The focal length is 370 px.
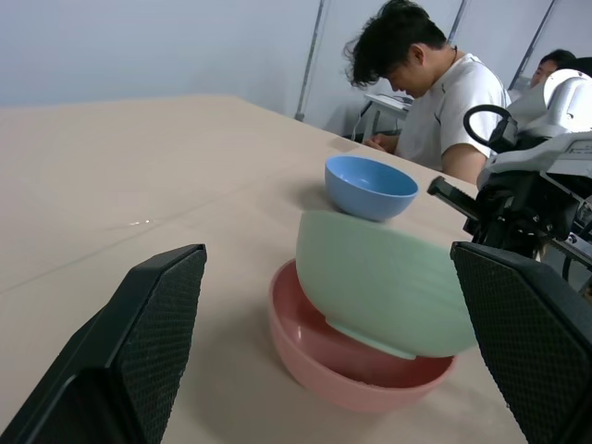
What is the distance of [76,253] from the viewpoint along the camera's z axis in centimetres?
31.3

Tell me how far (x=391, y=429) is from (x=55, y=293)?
0.257 meters

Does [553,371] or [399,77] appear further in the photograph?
[399,77]

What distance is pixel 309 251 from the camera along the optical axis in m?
0.220

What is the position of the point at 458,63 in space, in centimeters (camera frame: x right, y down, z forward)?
(43.1, -42.5, 95.5)

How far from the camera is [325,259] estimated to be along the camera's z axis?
0.693 feet

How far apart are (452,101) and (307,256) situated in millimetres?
857

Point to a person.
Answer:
[425,83]

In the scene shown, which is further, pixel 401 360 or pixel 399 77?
pixel 399 77

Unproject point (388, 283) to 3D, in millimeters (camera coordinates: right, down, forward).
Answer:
(49, 32, 192)

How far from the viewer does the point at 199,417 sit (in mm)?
210

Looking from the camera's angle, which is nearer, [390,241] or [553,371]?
[553,371]

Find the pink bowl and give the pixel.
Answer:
(343, 369)

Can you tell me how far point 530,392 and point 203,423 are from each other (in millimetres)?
189

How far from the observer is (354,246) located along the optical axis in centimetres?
19.8

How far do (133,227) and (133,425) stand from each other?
333mm

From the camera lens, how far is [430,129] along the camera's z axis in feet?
3.237

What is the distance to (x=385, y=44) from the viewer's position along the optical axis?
0.971 m

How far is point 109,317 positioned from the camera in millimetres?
63
